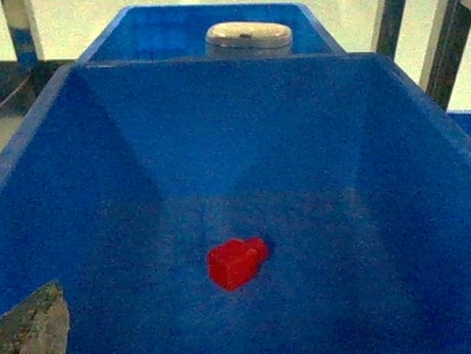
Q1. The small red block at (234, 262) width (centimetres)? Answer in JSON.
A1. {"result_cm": 4.4}

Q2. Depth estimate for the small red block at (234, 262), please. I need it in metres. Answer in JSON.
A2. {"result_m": 0.516}

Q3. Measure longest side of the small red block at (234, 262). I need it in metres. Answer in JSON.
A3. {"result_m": 0.064}

